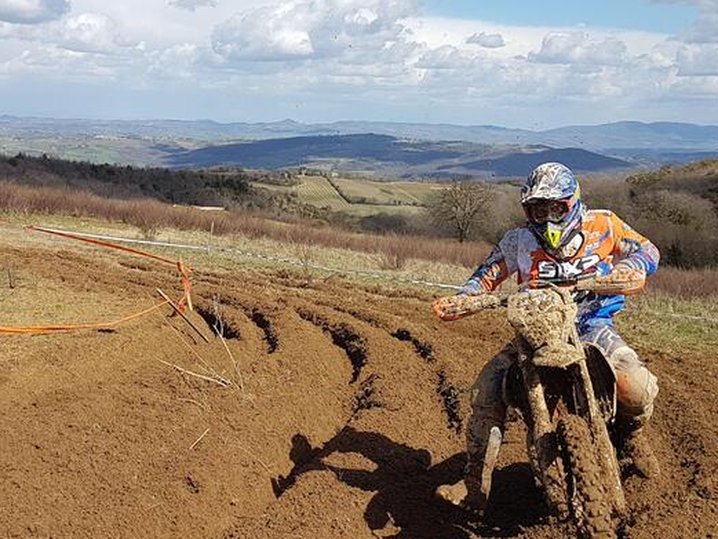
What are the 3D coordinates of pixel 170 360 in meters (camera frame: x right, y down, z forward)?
(-2.17, 1.04, 9.83)

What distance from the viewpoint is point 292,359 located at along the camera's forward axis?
9628mm

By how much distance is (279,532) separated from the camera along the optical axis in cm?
537

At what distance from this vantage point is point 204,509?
5810mm

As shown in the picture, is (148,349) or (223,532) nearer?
(223,532)

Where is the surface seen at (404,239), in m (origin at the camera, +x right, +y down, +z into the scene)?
(1.78, -1.20, 33.78)

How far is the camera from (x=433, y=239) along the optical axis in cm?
3909

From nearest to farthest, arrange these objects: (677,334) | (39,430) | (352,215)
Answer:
(39,430), (677,334), (352,215)

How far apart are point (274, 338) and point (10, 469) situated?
16.9ft

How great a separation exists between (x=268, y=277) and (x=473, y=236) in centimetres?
2838

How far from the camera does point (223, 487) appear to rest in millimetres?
6131

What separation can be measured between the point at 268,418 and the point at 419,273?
14.8 m

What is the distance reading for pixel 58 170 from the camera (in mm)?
63729

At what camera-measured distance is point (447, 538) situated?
212 inches

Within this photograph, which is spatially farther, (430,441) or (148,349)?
(148,349)

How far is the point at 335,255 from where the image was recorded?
24.8m

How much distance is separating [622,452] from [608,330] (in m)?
0.93

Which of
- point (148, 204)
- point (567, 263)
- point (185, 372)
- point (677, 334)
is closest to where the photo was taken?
point (567, 263)

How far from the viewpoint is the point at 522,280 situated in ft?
18.3

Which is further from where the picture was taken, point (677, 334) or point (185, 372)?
point (677, 334)

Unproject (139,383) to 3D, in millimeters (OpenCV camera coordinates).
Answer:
(-2162, 1126, 8434)

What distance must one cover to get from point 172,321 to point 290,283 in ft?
16.9

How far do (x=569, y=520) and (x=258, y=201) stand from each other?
5697 cm
